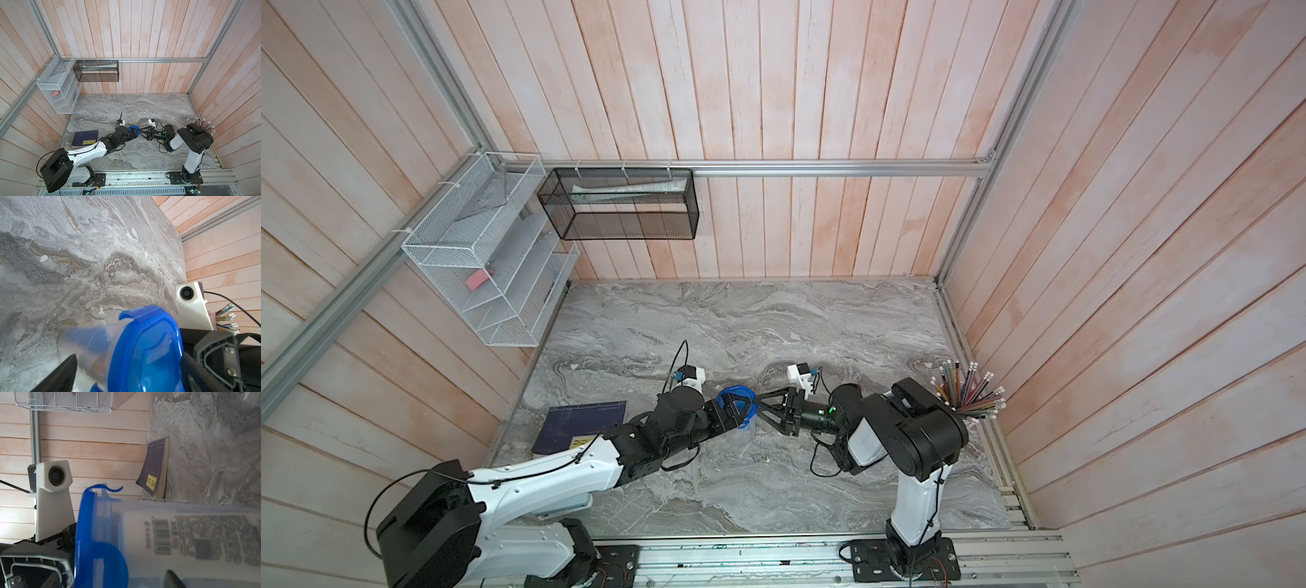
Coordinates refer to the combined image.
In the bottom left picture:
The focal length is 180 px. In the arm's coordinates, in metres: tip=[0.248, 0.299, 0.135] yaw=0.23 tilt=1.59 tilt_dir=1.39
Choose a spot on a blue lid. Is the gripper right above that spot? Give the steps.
Blue lid: at (83, 523)
Going straight down, the gripper lands at: (193, 586)
Gap right in the image ≈ 0.028 m, ignoring height (the point only appears left of the landing spot because of the viewpoint)
Gap up in the image ≈ 0.008 m
Image right, in the arm's axes = (cos(yaw), sin(yaw)) = (cos(0.23), sin(0.23)) = (0.974, 0.228)
Image up, in the arm's axes = (-sin(yaw), cos(yaw)) = (-0.228, 0.974)
Move = gap right * image right + gap up * image up = 0.028 * (0.974, 0.228) + 0.008 * (-0.228, 0.974) = (0.025, 0.014) m
Target = tip + move = (0.248, 0.299) + (0.025, 0.014) = (0.273, 0.313) m
Length of the move = sqrt(0.025^2 + 0.014^2) = 0.029 m
Lined up (within 0.02 m)? 0.029 >= 0.02, so no
